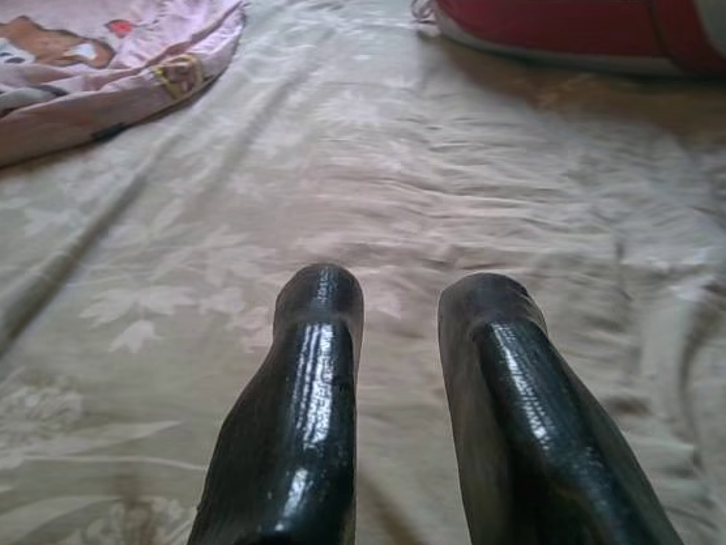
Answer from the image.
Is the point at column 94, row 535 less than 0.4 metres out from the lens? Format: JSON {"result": true}
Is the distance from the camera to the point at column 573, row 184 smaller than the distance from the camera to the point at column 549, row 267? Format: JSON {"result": false}
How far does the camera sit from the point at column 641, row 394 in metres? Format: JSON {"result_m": 0.35}
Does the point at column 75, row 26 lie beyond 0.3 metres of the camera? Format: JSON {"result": true}
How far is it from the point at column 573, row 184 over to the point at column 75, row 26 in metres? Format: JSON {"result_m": 0.69}
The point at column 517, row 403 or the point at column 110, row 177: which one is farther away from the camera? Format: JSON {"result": "point at column 110, row 177"}
